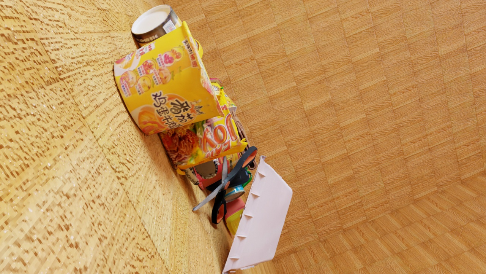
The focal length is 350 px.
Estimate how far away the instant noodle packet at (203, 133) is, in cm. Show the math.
Edge pixels: (163, 146), (232, 115)
Actual span ≈ 12.1 cm
Span in pixels = sqrt((232 - 163)^2 + (146 - 115)^2) = 76 px
Distance from the camera = focal length * actual span / span in pixels = 350 * 12.1 / 76 = 55.7 cm
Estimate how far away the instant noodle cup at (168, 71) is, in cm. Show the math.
Edge pixels: (183, 21), (218, 116)
Actual span ≈ 13.8 cm
Span in pixels = sqrt((218 - 183)^2 + (116 - 21)^2) = 101 px
Distance from the camera = focal length * actual span / span in pixels = 350 * 13.8 / 101 = 47.8 cm
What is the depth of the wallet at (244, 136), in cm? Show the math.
Edge pixels: (234, 111), (253, 170)
Actual span ≈ 14.7 cm
Span in pixels = sqrt((253 - 234)^2 + (170 - 111)^2) = 62 px
Distance from the camera = focal length * actual span / span in pixels = 350 * 14.7 / 62 = 83.0 cm
